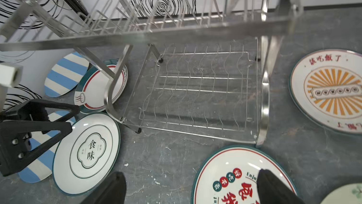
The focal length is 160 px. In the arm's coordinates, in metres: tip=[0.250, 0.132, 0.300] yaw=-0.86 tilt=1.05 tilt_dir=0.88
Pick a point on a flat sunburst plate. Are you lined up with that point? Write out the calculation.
Flat sunburst plate: at (346, 91)
Spot straight below the gripper: (229, 188)
Offset right in the picture ~ 0.281 m
Offset up in the picture ~ 0.167 m
Picture right, in the arm's axes = (cos(yaw), sin(yaw)) = (cos(-0.86), sin(-0.86)) = (0.652, -0.758)
Picture up, in the arm's axes = (-sin(yaw), cos(yaw)) = (0.758, 0.652)
Move = offset right * picture right + offset up * picture up = 0.281 * (0.652, -0.758) + 0.167 * (0.758, 0.652) = (0.310, -0.104) m
Target = tip + move = (0.250, 0.132) + (0.310, -0.104) = (0.560, 0.028) m
Length of the move = sqrt(0.310**2 + (-0.104)**2) = 0.327 m
Lined up (within 0.02 m)? 0.327 >= 0.02, so no
